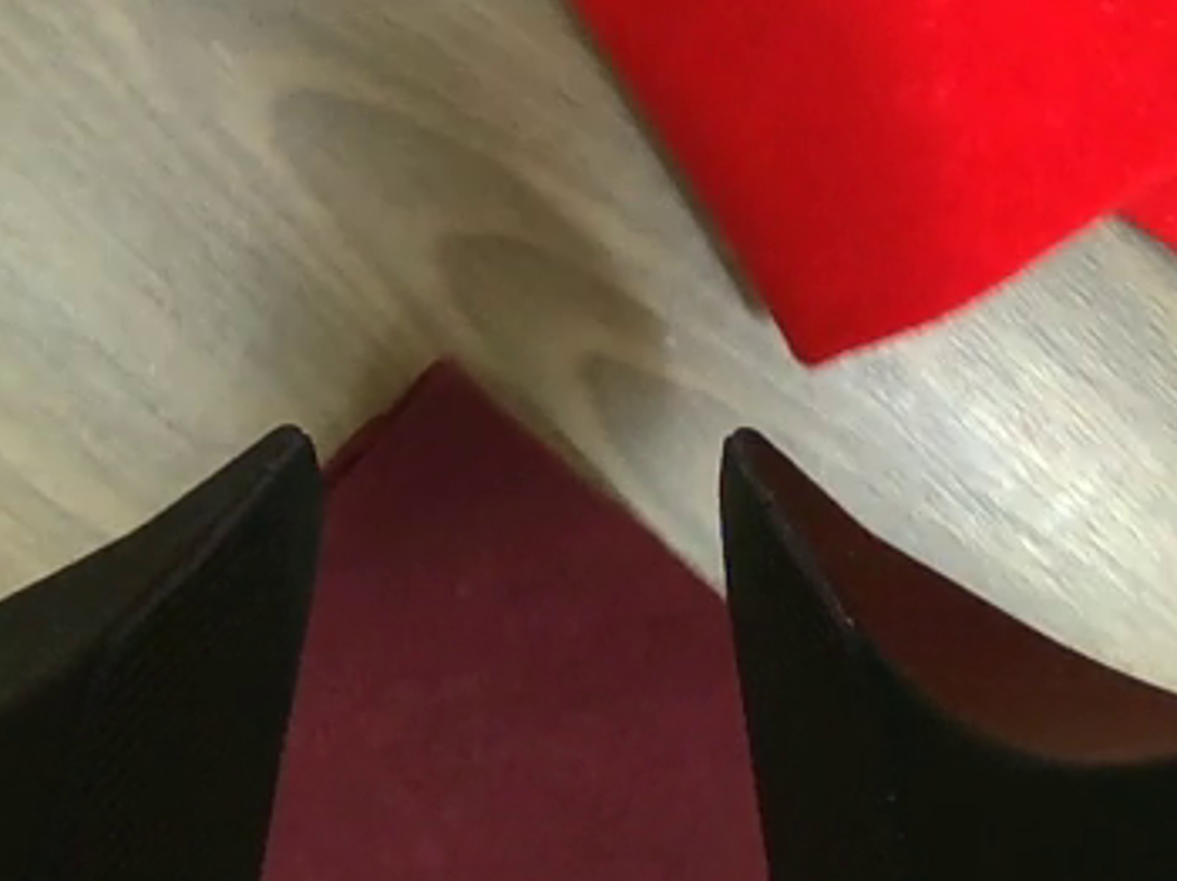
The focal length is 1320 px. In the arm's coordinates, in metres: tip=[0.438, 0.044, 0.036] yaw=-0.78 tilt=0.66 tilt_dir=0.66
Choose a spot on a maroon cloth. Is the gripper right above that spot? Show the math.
Maroon cloth: at (516, 869)
Where the gripper would land: (502, 415)
Offset right in the picture ≈ 0.000 m
Offset up in the picture ≈ -0.067 m
Picture right, in the arm's axes = (cos(yaw), sin(yaw)) = (cos(-0.78), sin(-0.78)) = (0.711, -0.703)
Picture up, in the arm's axes = (-sin(yaw), cos(yaw)) = (0.703, 0.711)
Move = offset right * picture right + offset up * picture up = 0.000 * (0.711, -0.703) + (-0.067) * (0.703, 0.711) = (-0.047, -0.048) m
New position = tip + move = (0.438, 0.044) + (-0.047, -0.048) = (0.391, -0.004) m
Distance to move = sqrt((-0.047)^2 + (-0.048)^2) = 0.067 m
Lined up (within 0.02 m)? 0.067 >= 0.02, so no
